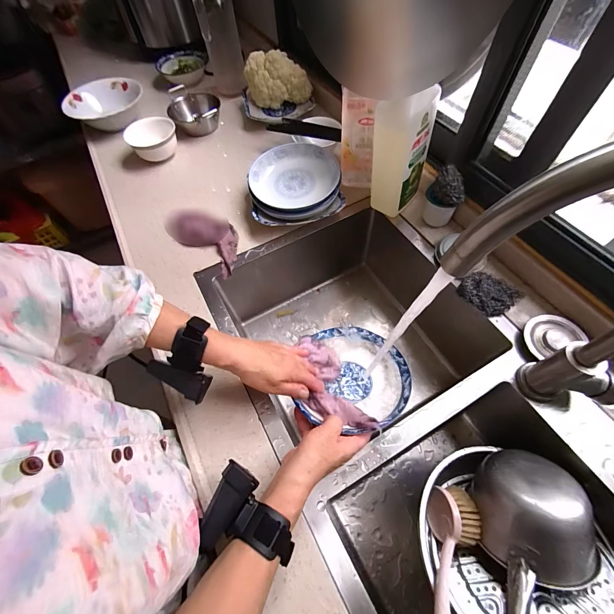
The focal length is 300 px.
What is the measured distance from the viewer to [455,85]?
1.892 feet

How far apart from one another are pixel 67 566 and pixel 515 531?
1.446 feet

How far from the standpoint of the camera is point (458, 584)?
1.234 ft

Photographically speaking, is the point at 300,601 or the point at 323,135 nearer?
the point at 300,601

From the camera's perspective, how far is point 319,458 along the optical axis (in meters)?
0.346

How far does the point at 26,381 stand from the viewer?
0.690ft

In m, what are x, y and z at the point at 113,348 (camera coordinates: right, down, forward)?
(-0.207, 0.044, 0.325)

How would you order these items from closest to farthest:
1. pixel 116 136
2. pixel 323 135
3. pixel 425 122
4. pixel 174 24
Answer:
1. pixel 425 122
2. pixel 323 135
3. pixel 116 136
4. pixel 174 24

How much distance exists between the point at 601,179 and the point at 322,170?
51.0cm

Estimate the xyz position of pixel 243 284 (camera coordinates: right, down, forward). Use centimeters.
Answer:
(-12.9, -4.6, 61.4)

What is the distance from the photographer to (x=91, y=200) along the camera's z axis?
1372 mm

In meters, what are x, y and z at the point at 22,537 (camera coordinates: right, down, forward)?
(-0.151, 0.122, 0.161)

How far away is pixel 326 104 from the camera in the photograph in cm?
81.2

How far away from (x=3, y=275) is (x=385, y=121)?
1.582 ft

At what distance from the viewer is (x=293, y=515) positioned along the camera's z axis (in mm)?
315

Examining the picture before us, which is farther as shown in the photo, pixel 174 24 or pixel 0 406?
pixel 174 24

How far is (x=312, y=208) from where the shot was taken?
550 millimetres

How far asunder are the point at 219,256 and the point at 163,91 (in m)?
0.662

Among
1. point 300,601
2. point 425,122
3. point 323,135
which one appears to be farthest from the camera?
point 323,135

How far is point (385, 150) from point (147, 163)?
0.557 meters

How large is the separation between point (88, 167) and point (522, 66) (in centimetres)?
152.5

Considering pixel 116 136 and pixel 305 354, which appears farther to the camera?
pixel 116 136

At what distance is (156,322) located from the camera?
0.337 m
